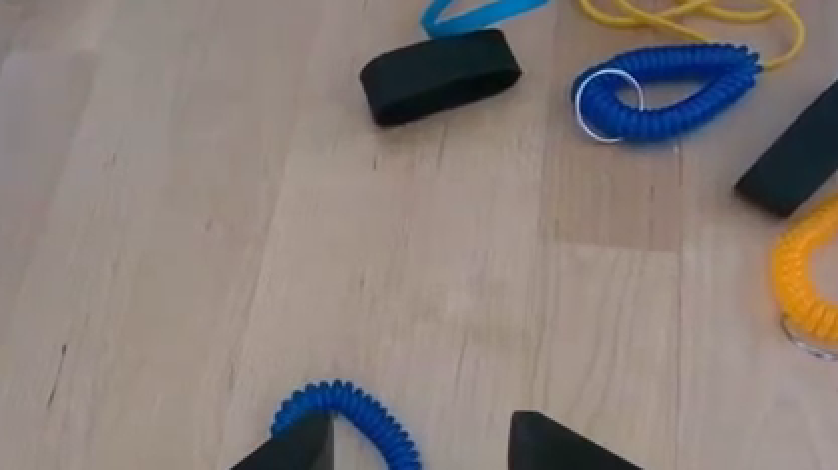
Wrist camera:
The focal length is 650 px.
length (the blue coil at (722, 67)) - 6 cm.
